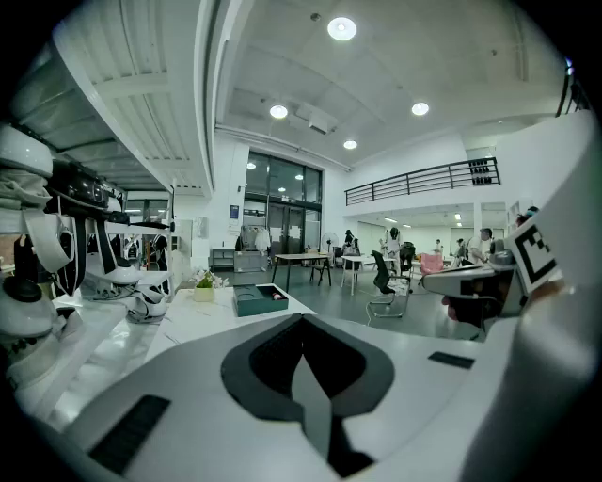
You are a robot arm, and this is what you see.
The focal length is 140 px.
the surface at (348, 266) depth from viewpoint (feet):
10.2
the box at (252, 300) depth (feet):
2.0
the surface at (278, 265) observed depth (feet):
17.8
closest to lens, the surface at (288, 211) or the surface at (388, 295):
surface at (388, 295)
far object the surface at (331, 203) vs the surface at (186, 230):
surface at (331, 203)
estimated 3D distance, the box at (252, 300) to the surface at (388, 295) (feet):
10.0
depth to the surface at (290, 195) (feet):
18.8
